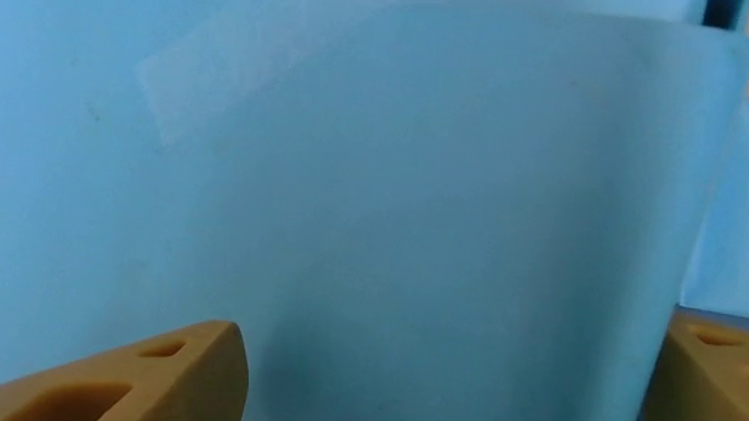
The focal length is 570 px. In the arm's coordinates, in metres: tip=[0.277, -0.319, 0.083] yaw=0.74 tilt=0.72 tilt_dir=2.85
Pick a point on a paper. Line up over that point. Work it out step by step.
Paper: pixel (407, 152)
Where the gripper would land: (434, 339)
Offset right in the picture ≈ -0.001 m
Offset up in the picture ≈ 0.031 m
Picture right, in the arm's axes = (cos(yaw), sin(yaw)) = (cos(0.74), sin(0.74)) = (0.738, 0.674)
Picture up, in the arm's axes = (-sin(yaw), cos(yaw)) = (-0.674, 0.738)
Move = offset right × picture right + offset up × picture up = -0.001 × (0.738, 0.674) + 0.031 × (-0.674, 0.738) = (-0.022, 0.022) m
Target = tip + move = (0.277, -0.319) + (-0.022, 0.022) = (0.255, -0.297) m
Distance to move = √((-0.022)² + 0.022²) = 0.031 m
Lined up before moving (within 0.02 m)? 0.031 ≥ 0.02, so no
